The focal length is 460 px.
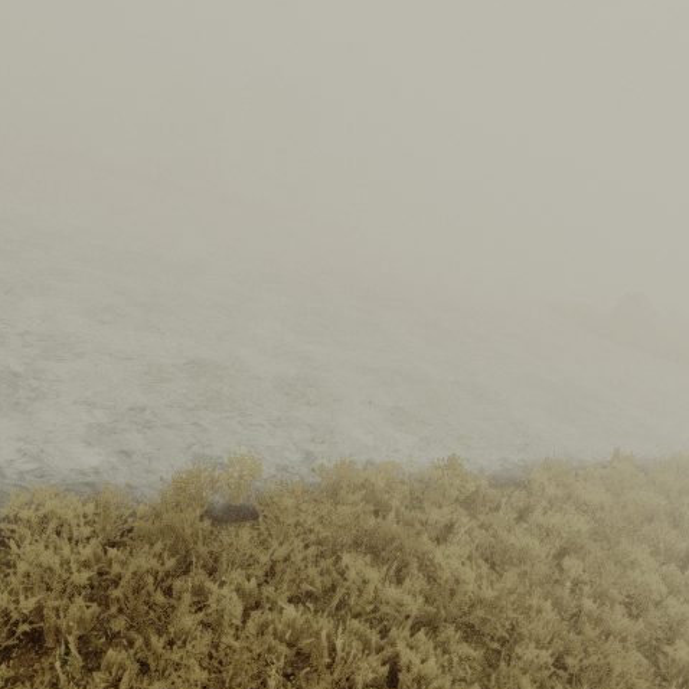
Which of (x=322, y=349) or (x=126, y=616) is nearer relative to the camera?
(x=126, y=616)

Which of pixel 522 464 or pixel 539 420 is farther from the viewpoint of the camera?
pixel 539 420

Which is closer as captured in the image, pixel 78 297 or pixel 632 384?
pixel 78 297

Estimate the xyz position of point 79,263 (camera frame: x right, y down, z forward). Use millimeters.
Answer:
(-8078, -2468, 14003)

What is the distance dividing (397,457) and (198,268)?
41.7 feet

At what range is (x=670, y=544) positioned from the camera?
648 cm

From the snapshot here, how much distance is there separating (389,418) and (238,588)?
5523 mm

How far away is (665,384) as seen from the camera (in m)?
20.0

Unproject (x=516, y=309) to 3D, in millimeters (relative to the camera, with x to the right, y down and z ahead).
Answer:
(11336, -2277, 30839)

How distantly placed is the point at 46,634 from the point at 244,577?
148cm

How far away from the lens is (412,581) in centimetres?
440

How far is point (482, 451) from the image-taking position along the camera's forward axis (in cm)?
873

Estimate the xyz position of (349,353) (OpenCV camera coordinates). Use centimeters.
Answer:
(13, 27, 1245)

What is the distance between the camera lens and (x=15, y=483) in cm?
484

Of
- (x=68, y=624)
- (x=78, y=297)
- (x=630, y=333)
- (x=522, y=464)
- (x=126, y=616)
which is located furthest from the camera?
(x=630, y=333)

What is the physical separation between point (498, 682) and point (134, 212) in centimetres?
3102

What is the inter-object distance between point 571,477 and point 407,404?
3784 millimetres

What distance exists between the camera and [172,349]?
31.5ft

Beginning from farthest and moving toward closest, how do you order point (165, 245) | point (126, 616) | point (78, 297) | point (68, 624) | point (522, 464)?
point (165, 245) > point (78, 297) > point (522, 464) > point (126, 616) > point (68, 624)

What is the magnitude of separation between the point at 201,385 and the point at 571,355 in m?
17.5
